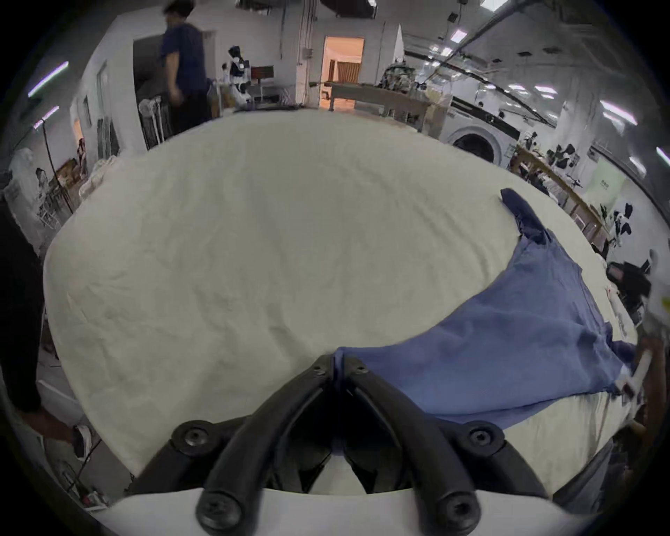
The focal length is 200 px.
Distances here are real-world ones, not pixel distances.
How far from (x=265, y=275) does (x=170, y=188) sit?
0.257 metres

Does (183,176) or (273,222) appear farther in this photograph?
(183,176)

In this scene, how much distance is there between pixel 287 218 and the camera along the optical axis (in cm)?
21.7

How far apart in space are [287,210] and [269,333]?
0.144 m

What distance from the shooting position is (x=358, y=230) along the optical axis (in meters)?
0.219

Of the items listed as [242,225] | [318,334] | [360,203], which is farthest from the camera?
[360,203]

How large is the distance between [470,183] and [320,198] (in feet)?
1.332

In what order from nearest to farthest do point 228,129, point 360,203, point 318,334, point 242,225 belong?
point 318,334
point 242,225
point 360,203
point 228,129

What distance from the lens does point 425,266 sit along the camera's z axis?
7.93 inches

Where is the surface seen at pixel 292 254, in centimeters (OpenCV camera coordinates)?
(-4.1, -1.3, 18.8)

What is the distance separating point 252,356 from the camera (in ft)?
0.426

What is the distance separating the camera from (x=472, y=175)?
44.5cm

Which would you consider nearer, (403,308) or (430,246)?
(403,308)

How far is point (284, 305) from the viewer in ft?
0.517

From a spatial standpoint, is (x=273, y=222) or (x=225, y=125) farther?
(x=225, y=125)

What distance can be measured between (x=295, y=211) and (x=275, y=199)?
37 millimetres

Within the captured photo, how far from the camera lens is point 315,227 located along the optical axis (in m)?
0.213

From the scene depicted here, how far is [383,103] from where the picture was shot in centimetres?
109.5

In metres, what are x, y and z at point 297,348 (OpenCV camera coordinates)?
(-0.028, 0.060, 0.138)

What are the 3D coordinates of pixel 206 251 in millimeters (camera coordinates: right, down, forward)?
(-133, -17, 177)

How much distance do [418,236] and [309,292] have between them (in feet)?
0.495

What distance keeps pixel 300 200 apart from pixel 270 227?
2.37 inches

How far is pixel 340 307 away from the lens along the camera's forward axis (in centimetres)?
16.3
